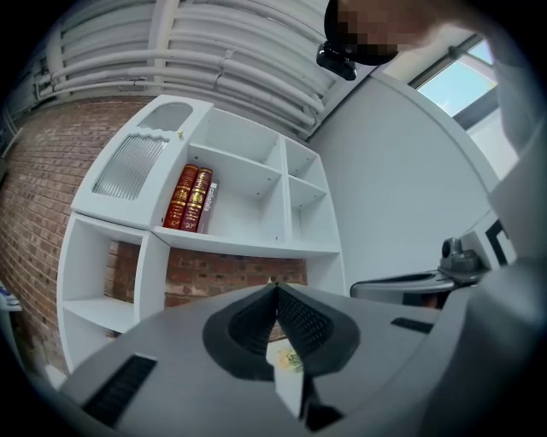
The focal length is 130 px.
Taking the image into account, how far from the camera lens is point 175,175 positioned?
0.345 meters

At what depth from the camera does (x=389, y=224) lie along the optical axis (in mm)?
620

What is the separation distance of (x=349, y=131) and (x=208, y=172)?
122.1 cm

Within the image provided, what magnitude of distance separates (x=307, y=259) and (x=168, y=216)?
0.695 meters

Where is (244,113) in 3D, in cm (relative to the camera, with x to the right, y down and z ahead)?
(-29.1, -104.7, 105.6)

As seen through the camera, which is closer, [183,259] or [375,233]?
[183,259]

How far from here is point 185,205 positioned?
1.220 feet

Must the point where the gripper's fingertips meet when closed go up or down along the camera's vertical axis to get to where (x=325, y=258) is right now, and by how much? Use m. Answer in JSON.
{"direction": "down", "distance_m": 0.144}

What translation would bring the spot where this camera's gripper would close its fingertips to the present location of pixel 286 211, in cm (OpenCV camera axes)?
(3.8, -8.3, 35.9)

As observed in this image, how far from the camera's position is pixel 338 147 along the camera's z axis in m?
1.048

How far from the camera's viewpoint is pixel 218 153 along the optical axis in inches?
16.49

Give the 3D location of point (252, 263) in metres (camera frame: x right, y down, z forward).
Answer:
(-0.112, 0.228, 0.640)

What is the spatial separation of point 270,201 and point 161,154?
0.448 m

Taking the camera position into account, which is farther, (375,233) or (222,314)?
(375,233)

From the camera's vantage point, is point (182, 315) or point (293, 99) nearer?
point (182, 315)

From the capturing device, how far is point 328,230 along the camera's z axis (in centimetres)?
61.0

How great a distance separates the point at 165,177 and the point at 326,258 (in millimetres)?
717

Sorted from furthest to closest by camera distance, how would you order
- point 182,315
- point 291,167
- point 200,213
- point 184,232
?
point 291,167 > point 200,213 > point 184,232 > point 182,315

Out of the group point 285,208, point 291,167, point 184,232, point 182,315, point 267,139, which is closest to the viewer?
point 182,315

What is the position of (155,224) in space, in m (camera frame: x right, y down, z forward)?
(-0.307, 0.015, 0.267)

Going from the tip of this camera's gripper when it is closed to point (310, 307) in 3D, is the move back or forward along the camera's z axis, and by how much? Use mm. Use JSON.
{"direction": "back", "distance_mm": 46}

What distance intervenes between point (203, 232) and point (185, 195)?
0.467 ft

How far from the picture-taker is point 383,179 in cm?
67.9

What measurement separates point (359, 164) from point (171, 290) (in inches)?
54.35

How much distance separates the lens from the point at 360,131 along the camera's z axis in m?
0.841

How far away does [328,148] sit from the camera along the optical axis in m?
1.152

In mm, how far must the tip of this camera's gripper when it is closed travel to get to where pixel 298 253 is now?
445
